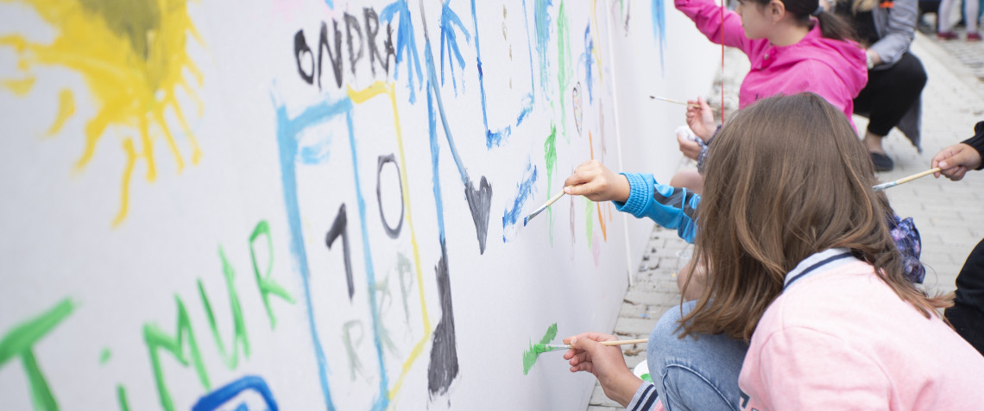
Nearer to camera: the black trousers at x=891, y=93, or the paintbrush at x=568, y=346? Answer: The paintbrush
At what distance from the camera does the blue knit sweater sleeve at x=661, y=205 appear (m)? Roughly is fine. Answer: 1.69m
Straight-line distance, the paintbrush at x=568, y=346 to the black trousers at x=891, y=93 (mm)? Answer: 2013mm
